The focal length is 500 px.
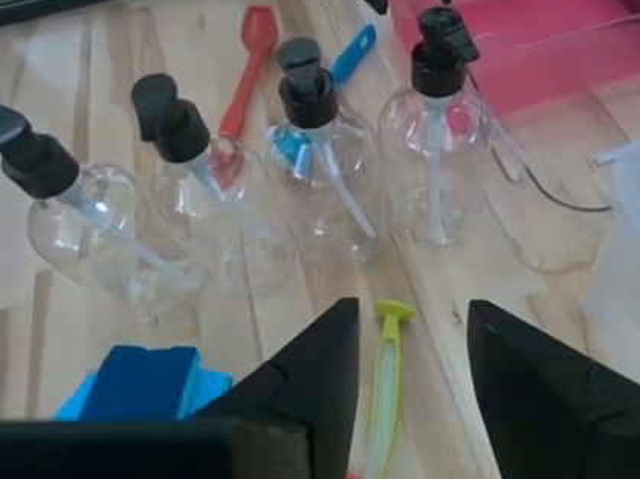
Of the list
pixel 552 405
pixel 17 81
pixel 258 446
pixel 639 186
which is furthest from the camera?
pixel 17 81

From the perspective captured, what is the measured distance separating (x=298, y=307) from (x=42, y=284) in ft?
0.740

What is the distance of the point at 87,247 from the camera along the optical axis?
12.55 inches

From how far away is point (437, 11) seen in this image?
0.836 ft

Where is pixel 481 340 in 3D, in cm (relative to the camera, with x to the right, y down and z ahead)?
(3.1, 1.9, 9.1)

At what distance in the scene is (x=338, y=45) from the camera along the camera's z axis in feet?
1.791

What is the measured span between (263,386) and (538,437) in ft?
0.132

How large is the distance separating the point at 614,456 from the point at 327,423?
1.39 inches

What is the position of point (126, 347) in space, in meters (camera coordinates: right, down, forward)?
(-0.141, 0.079, 0.375)

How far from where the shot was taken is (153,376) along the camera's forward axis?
371 mm

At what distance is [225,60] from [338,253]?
284mm

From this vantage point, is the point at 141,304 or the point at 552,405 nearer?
the point at 552,405

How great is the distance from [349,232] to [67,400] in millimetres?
252

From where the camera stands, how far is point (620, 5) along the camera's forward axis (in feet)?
1.698

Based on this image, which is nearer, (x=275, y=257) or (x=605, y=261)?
(x=605, y=261)

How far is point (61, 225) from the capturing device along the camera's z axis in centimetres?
30.5

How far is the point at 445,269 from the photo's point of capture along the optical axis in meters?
0.395

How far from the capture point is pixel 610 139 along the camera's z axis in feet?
1.417

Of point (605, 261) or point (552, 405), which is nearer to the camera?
point (552, 405)

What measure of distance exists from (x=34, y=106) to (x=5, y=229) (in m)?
0.162

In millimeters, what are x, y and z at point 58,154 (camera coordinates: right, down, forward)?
(-141, -46, 278)

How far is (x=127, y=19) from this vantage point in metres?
0.622

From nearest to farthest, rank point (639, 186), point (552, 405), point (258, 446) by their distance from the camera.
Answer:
point (258, 446) → point (552, 405) → point (639, 186)
